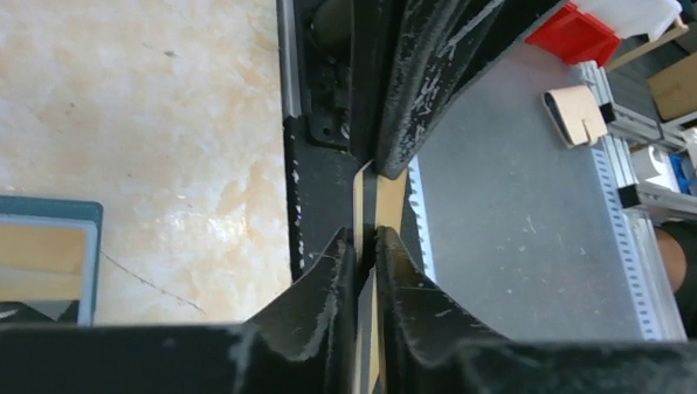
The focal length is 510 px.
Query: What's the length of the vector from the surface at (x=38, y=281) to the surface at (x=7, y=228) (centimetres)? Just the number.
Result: 2.9
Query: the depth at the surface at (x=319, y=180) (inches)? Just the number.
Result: 15.0
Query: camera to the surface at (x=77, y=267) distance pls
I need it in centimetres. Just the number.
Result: 25.7
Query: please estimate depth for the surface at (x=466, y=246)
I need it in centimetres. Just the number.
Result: 45.9
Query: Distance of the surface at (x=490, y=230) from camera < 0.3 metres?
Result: No.
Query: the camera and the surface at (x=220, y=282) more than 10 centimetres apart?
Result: Yes.
